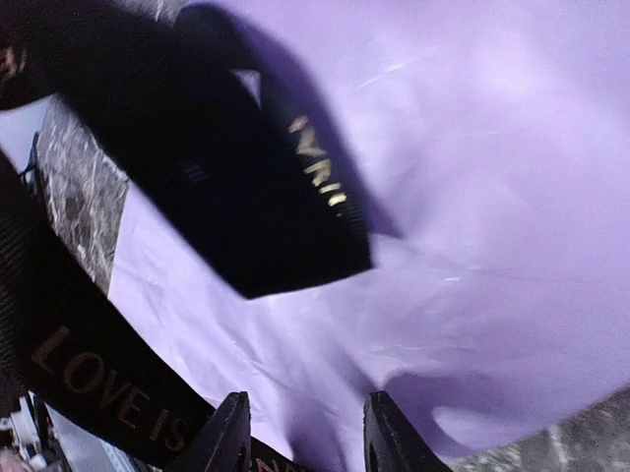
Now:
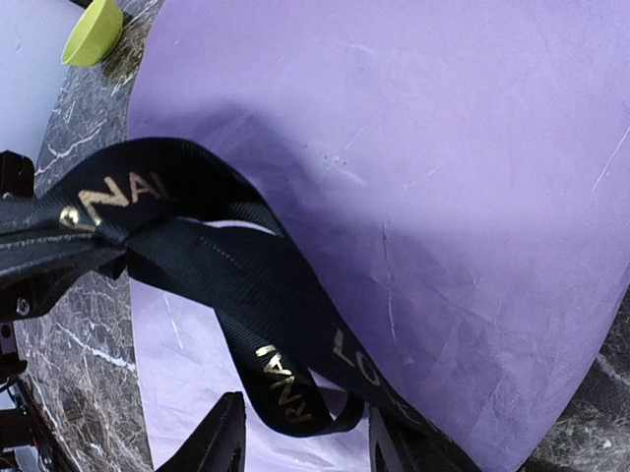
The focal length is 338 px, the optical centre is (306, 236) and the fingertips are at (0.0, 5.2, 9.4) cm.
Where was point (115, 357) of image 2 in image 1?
[120, 169]
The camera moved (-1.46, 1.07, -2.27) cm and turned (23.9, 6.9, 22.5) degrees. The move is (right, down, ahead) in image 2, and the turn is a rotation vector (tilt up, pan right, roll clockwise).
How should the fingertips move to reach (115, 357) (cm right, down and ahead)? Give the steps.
Same point in image 1: (120, 169)
Lens distortion: too large to triangulate
Estimated depth ≈ 24.5 cm
Right of the camera ≈ -16.3 cm
Down from the camera ≈ 10.3 cm
From the fingertips = (right, down, depth) − fingertips = (-16.3, 10.3, 24.5) − (0.0, 5.2, 9.4) = (-16.3, 5.1, 15.1) cm
Between the fingers? no
